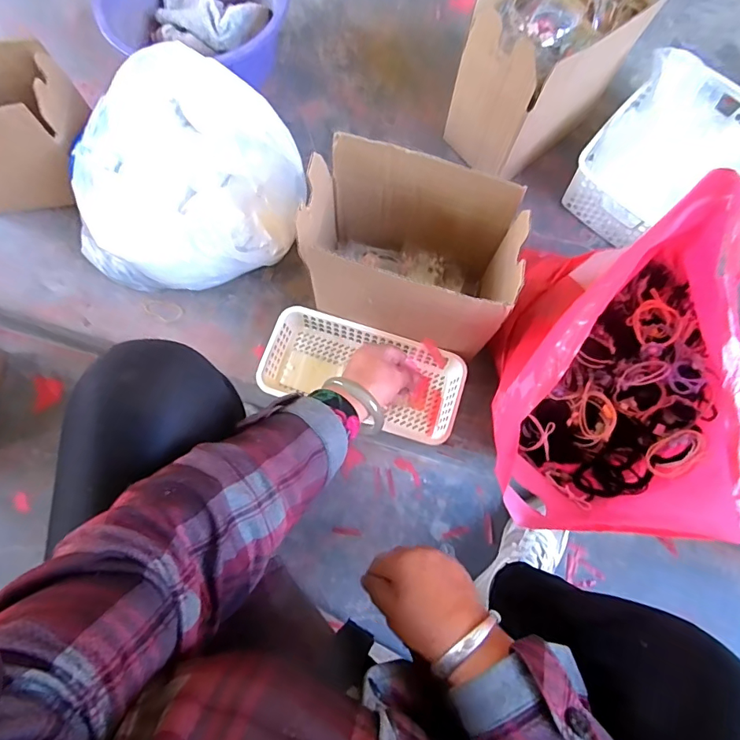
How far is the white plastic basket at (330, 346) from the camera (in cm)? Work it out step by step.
Edge pixels: (266, 344), (458, 407)
Real span ≈ 28.2 cm
Span in pixels = √((458 − 266)² + (407 − 344)²) = 202 px
Focal length ≈ 460 px
Depth = focal length × real span / span in pixels = 460 × 28.2 / 202 = 64.2 cm
